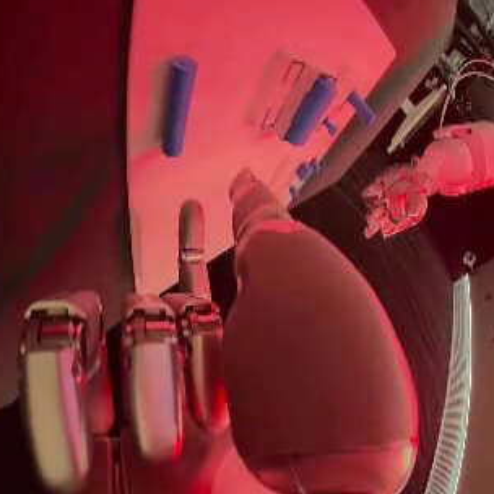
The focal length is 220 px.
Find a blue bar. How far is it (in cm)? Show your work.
Pixel: (179, 104)
Endpoints: (170, 156), (184, 57)
Size in pixels = sqrt((184 - 170)^2 + (156 - 57)^2) = 100 px
True size ≈ 5.3 cm
Distance = focal length * true size / size in pixels = 220 * 5.3 / 100 = 11.7 cm
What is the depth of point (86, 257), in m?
0.18
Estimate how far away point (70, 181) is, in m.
0.11
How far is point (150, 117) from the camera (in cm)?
11.9
